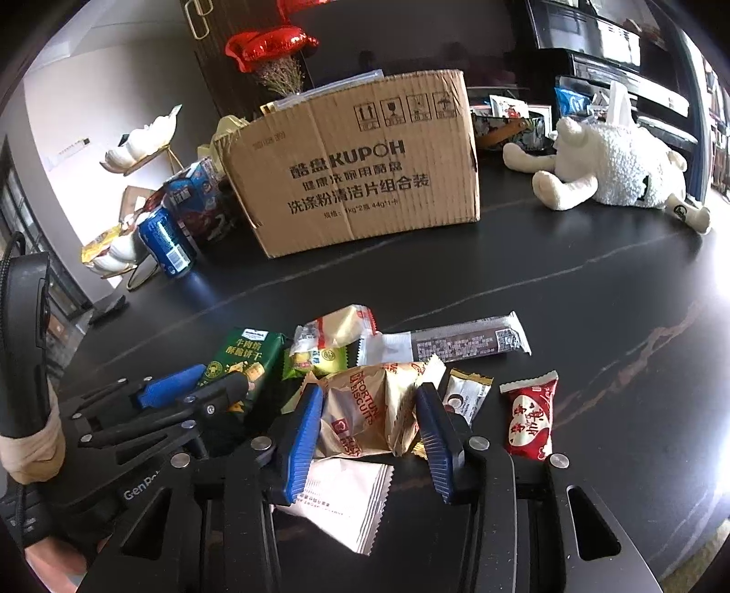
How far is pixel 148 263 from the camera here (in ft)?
1.592

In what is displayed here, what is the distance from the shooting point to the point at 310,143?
0.673ft

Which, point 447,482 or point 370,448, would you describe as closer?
point 447,482

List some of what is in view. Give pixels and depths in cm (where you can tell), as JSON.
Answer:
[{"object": "yellow-white packet", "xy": [338, 326], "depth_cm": 19.4}, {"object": "white plush toy", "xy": [612, 167]}, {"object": "red packet", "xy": [532, 418], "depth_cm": 11.3}, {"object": "long dark bar", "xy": [461, 345], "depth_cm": 15.8}, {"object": "white packet", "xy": [347, 502], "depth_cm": 11.9}]

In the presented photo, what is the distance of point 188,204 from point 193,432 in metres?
0.402

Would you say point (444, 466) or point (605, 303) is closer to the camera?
point (444, 466)

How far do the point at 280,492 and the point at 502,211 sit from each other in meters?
0.310

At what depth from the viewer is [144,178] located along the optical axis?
1.712 meters

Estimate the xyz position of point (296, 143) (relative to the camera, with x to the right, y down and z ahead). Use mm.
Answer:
(-62, -147, 204)

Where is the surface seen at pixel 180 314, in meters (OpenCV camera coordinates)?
(-0.235, 0.000, 0.293)

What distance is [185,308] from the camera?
0.299 metres

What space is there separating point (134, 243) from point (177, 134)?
294.3cm

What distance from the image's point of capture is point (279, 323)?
234 mm

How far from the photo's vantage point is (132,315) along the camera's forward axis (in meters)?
0.344

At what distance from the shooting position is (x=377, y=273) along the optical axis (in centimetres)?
24.5

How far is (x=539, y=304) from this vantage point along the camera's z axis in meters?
0.178

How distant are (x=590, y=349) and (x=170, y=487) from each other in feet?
0.721

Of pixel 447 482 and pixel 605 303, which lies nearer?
pixel 447 482
